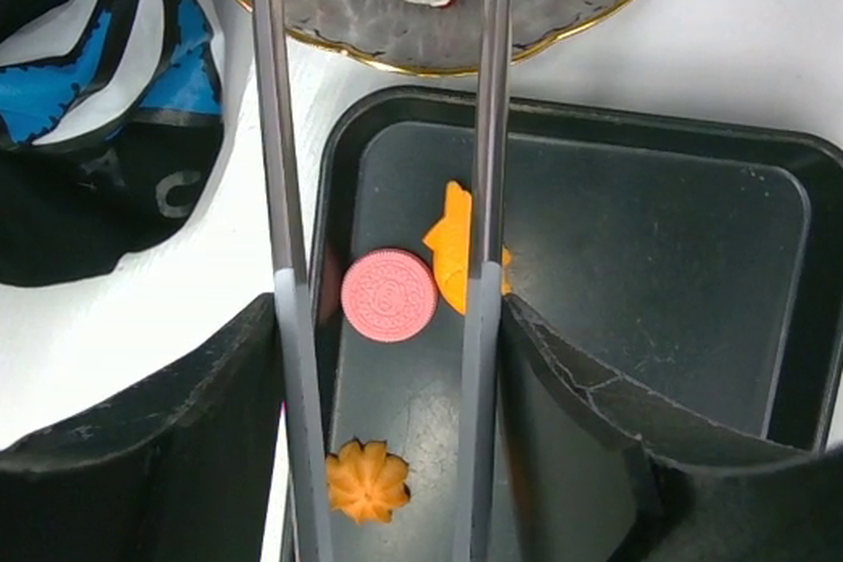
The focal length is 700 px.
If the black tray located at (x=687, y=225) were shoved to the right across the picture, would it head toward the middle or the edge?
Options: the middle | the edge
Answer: the edge
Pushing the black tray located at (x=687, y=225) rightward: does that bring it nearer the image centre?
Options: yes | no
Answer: no
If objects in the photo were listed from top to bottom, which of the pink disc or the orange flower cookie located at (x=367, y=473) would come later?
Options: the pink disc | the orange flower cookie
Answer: the orange flower cookie
